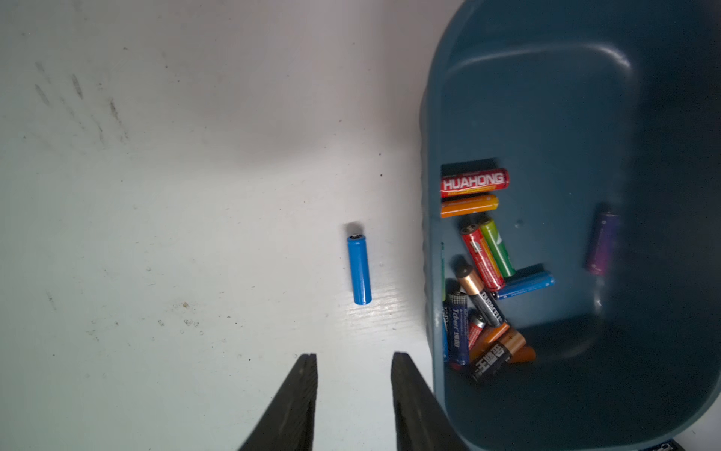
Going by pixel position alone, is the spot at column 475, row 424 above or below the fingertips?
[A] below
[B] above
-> A
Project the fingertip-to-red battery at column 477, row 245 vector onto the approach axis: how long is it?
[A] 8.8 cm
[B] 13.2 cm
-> A
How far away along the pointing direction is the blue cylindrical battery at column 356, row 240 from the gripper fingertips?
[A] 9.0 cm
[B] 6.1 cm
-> A
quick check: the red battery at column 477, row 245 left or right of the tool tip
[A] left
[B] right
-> B
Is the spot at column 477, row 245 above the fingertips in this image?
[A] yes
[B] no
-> A
